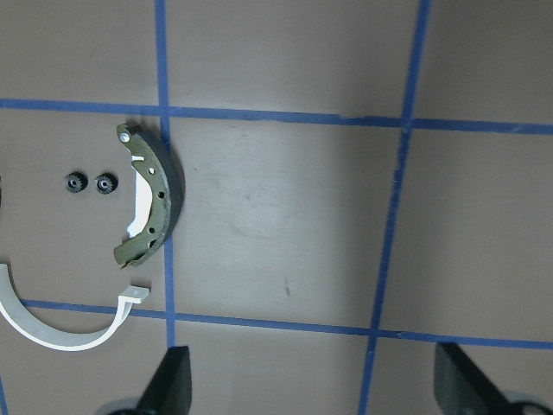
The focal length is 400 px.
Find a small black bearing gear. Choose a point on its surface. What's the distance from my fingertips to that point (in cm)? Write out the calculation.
Where the fingertips would meet: pixel (309, 352), depth: about 16.0 cm
Small black bearing gear: pixel (75, 181), depth: about 45.1 cm
Forward = object depth - fingertip depth = 45.1 - 16.0 = 29.1 cm
Right of the fingertips: about -24.1 cm
Down from the fingertips: about -8.9 cm
Straight-line distance = sqrt(forward^2 + right^2 + down^2) = sqrt(29.1^2 + (-24.1)^2 + (-8.9)^2) = 38.8 cm
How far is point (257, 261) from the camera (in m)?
0.482
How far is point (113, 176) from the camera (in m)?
0.459
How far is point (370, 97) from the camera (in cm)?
42.1
